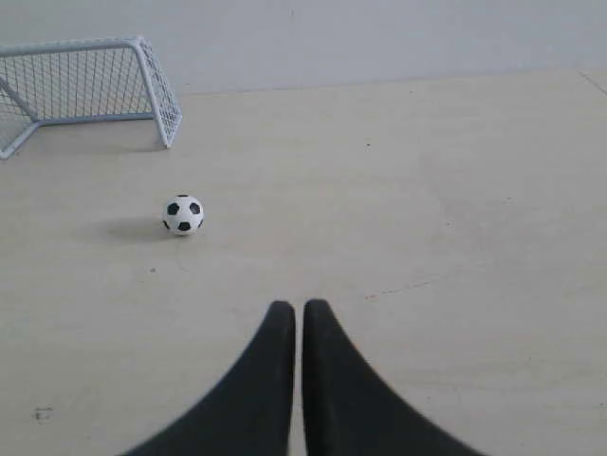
- Planning a pinch grasp: is the soccer ball located at <184, 214> narrower than the 3 inches finger gap?
- Yes.
- which one closer to camera, the goal located at <64, 83> or the soccer ball located at <184, 214>?
- The soccer ball.
